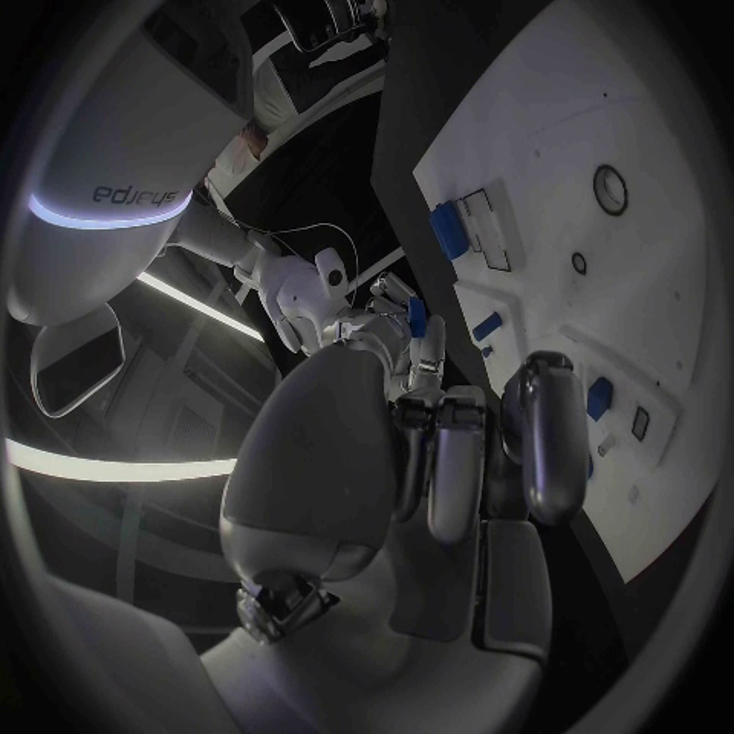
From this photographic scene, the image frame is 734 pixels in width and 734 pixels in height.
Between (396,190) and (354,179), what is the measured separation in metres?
1.001

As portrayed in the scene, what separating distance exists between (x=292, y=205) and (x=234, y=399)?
2.216 m

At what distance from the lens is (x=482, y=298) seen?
252 millimetres

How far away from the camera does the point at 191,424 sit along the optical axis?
1.805 meters

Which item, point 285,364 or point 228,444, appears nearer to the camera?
point 285,364

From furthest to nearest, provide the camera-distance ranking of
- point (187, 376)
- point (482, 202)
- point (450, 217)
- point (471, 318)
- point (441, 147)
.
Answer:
1. point (187, 376)
2. point (471, 318)
3. point (450, 217)
4. point (441, 147)
5. point (482, 202)

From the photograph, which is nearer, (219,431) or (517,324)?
(517,324)

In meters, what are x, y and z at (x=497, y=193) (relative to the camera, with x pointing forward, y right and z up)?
(0.130, 0.109, 0.119)

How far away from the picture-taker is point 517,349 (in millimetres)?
214

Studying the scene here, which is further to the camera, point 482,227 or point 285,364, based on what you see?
point 285,364

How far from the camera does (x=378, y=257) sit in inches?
54.54

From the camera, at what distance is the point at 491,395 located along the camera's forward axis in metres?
0.437

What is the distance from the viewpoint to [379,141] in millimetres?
314

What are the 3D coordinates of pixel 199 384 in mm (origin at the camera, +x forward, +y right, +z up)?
(2065, -2109, -165)

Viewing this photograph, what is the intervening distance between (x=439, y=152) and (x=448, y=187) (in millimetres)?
38

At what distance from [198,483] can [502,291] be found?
268.5 cm

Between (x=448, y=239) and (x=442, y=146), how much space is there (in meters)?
0.092

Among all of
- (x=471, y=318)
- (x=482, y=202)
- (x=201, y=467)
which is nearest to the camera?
(x=482, y=202)

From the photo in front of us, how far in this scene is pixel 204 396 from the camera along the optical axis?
6.780 ft

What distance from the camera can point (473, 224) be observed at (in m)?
0.182

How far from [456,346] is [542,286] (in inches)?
18.24

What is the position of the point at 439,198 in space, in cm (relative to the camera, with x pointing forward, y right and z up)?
(24.0, 9.9, 19.0)

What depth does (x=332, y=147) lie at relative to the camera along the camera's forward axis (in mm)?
1026
